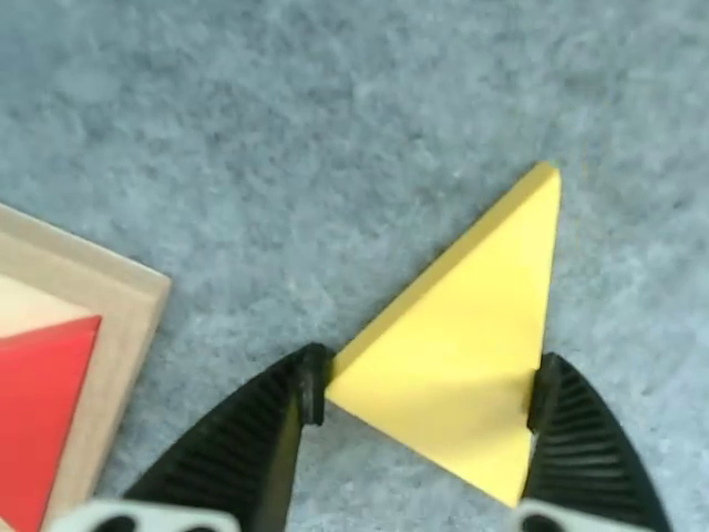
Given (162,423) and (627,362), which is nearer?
(627,362)

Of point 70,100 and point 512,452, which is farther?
point 512,452

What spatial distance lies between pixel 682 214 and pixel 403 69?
6.0 cm

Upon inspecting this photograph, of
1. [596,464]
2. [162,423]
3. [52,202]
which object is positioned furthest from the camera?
[162,423]

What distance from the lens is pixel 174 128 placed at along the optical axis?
0.310 feet

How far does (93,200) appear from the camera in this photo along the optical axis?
0.339 ft

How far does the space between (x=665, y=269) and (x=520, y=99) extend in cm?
4.8

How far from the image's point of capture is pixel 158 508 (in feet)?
0.24

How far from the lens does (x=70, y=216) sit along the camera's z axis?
10.5 cm

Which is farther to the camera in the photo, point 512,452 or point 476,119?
point 512,452

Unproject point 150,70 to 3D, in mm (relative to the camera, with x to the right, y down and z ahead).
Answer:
(-39, -35, 89)

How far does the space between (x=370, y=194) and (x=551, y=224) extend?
3.5 cm

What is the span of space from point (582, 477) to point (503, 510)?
2.94 inches

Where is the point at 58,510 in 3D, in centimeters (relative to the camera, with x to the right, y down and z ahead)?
(-9.0, 7.1, 14.5)

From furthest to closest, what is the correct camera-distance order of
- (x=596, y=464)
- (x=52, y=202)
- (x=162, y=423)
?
(x=162, y=423)
(x=52, y=202)
(x=596, y=464)

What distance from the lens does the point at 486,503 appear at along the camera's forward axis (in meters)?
0.14

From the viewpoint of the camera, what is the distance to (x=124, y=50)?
0.289 feet

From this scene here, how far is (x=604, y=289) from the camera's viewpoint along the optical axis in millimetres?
106

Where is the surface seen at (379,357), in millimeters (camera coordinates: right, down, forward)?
(3, 20, 107)

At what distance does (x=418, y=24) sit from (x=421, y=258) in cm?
4.4

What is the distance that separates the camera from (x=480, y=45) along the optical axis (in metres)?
0.08

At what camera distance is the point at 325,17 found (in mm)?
83
